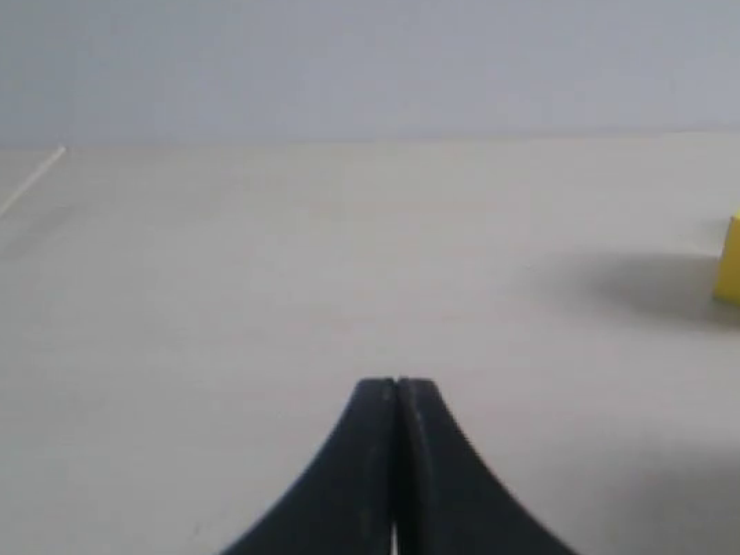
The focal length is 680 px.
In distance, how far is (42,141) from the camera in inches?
27.59

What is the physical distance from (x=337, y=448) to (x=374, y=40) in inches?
22.64

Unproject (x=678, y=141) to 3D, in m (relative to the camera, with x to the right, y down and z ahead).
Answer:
(0.287, -0.127, 0.622)

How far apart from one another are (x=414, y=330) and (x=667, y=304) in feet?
0.54

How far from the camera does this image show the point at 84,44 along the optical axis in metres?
0.64

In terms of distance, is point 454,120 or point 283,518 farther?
point 454,120

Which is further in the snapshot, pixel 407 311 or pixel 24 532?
pixel 407 311

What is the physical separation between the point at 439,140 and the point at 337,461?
1.970ft

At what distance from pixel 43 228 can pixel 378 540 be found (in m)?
0.57

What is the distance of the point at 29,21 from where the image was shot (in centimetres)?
62.6

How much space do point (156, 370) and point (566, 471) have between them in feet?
0.80

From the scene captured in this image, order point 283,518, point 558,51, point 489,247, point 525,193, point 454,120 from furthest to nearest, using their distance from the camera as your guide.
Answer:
point 454,120, point 558,51, point 525,193, point 489,247, point 283,518

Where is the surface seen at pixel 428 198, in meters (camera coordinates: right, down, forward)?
(0.049, -0.067, 0.568)

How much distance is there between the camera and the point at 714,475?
0.33 metres

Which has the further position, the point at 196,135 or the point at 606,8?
the point at 196,135

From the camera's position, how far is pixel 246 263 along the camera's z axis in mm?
507

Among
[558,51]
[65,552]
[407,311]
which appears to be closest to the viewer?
[65,552]

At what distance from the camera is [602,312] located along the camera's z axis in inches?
16.89

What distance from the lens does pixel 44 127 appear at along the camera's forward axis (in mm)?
691

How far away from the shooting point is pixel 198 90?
65.5 centimetres

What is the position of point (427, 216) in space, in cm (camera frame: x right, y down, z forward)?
(4.6, -5.0, 54.4)

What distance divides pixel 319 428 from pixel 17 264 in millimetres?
301

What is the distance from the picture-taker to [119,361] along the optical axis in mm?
428
